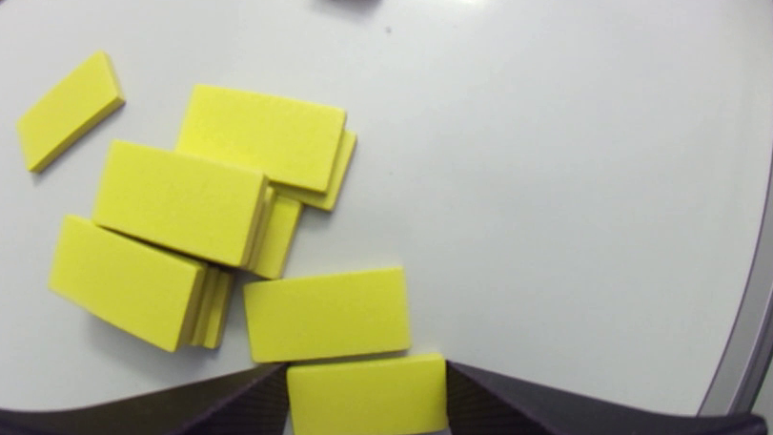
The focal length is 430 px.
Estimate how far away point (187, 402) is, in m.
0.083
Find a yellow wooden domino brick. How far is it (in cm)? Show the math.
Location: (330, 316)
Opposite edges: (247, 324), (406, 308)
Span in the image = √((406 - 247)² + (324 - 308)²) = 160 px
Physical span ≈ 4.1 cm
Distance from the camera = focal length · physical span / span in the image = 430 · 4.1 / 160 = 11.0 cm
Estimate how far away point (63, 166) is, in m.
0.114
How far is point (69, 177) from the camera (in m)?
0.114
